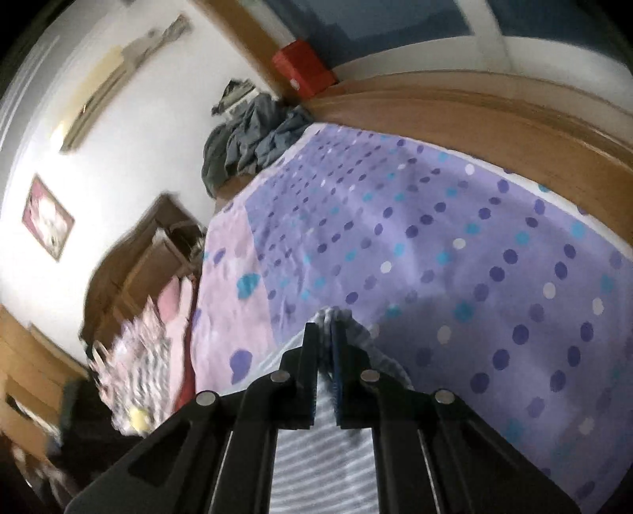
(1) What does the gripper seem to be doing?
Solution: It seems to be picking up a striped grey cloth from the bed.
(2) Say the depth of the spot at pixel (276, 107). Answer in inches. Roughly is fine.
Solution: 25 in
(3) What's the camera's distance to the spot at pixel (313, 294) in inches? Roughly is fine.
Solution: 10 in
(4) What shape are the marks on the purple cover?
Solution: round dots
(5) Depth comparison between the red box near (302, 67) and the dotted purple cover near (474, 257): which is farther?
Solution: the red box
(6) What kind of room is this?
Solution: a bedroom
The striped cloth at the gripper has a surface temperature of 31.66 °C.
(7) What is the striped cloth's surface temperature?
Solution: 31.66 °C
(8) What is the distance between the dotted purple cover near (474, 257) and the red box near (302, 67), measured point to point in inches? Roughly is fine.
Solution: 28 in
